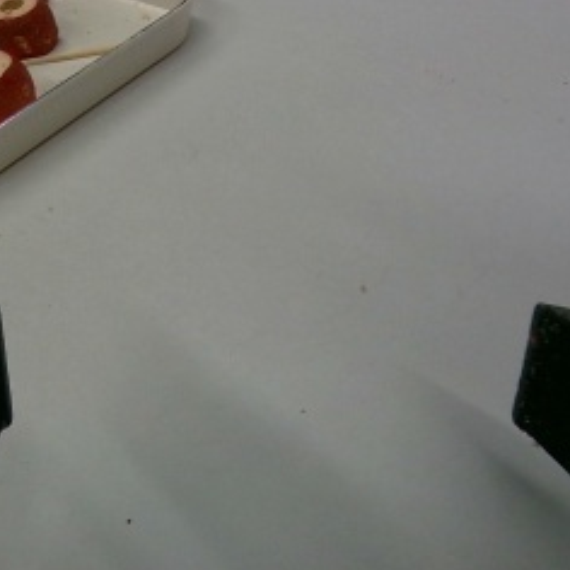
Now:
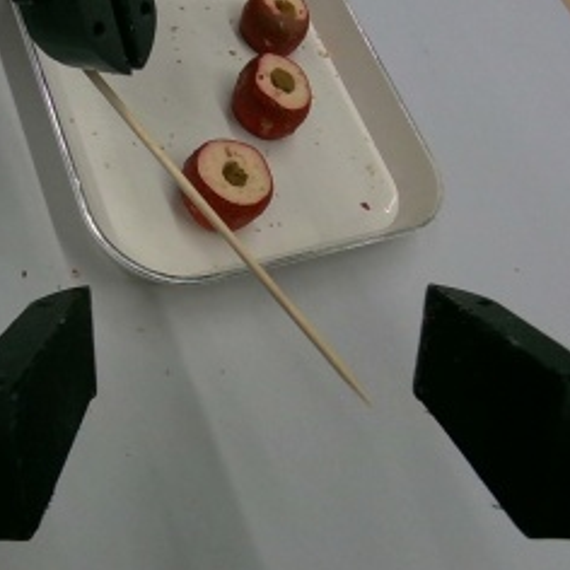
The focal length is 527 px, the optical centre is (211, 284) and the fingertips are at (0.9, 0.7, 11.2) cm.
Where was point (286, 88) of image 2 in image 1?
[15, 6]
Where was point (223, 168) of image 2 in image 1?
out of view
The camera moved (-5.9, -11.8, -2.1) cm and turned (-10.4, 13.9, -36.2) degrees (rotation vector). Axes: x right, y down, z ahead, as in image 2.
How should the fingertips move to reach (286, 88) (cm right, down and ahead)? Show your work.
Same point in image 1: (15, 6)
Lens distortion: small
Corrected for the turn = (15, 6) rotated by (10.4, -13.9, 36.2) degrees = (119, -285)
Parallax in y = -285 - 88 = -373 px
Pixels from centre = -285 - 284 = -569 px
Depth = (focal length × move down - pixels from centre × move ahead) / parallax = (527 × (-11.8) - (-569) × (-2.1)) / (-373) = (-6218.6 - 1194.9) / (-373) = -7413.5 / (-373) = 19.9 cm
Right of the camera = (x - centre x) × depth / focal length = (286 - 211) × 19.9 / 527 = 2.8 cm
Down from the camera = (y - centre y) × depth / focal length = (88 - 284) × 19.9 / 527 = -7.4 cm
From the fingertips = (right, down, depth) - fingertips = (2.8, -7.4, 19.9) - (0.9, 0.7, 11.2) = (1.9, -8.1, 8.7) cm
Would the fingertips close on that exact spot? no
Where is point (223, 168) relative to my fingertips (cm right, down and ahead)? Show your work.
Same point in image 1: out of view, so can't triangulate
Depth by eye ≈ 17.6 cm
Right of the camera = (x - centre x) × depth / focal length = (223 - 211) × 17.6 / 527 = 0.4 cm
Down from the camera = (y - centre y) × depth / focal length = (168 - 284) × 17.6 / 527 = -3.9 cm
From the fingertips = (right, down, depth) - fingertips = (0.4, -3.9, 17.6) - (0.9, 0.7, 11.2) = (-0.5, -4.6, 6.4) cm
Would the fingertips close on that exact spot? no
